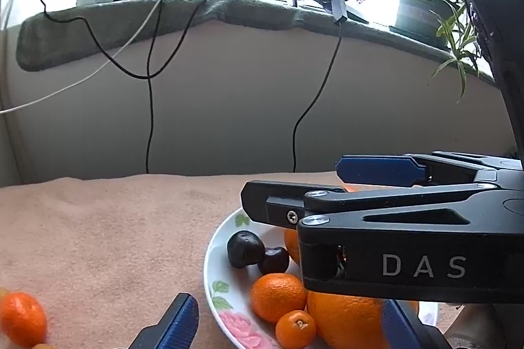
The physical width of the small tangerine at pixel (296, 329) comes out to 2.5 centimetres.
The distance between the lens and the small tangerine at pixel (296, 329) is 16.3 centimetres.
